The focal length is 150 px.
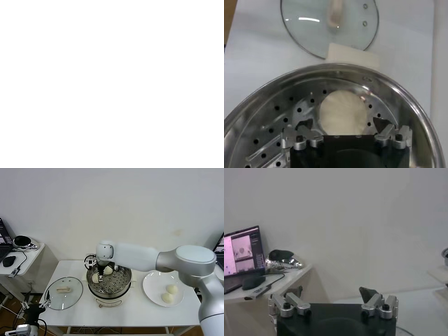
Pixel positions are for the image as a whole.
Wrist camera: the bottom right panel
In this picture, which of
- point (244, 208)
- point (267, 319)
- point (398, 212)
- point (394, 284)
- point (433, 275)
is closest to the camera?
point (433, 275)

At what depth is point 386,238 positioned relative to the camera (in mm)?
703

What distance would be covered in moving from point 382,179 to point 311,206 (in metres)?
0.342

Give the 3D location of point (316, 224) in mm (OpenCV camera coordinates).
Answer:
(-101, -137, 745)

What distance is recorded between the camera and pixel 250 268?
0.786 m

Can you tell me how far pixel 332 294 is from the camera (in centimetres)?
78.8

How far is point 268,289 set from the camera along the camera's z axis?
46.0 cm

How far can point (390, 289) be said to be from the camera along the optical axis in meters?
0.734

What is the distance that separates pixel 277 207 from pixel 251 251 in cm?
28.0

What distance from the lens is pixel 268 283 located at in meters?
0.554

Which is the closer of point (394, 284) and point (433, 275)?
point (433, 275)

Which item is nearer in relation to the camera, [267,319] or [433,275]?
[433,275]

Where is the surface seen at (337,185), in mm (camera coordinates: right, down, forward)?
(7, -309, 700)

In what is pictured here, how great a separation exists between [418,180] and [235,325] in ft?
4.278

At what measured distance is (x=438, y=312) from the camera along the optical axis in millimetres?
524

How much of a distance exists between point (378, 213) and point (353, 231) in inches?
5.35

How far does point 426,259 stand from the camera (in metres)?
0.690

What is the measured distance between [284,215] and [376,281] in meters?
0.571

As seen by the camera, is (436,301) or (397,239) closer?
(436,301)

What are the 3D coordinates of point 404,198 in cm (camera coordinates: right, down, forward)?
(29.5, -23.2, 66.6)

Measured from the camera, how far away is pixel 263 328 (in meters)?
0.898

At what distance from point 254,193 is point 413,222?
80.2cm

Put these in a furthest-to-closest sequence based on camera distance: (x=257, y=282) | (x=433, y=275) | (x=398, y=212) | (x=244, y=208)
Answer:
(x=244, y=208)
(x=398, y=212)
(x=257, y=282)
(x=433, y=275)
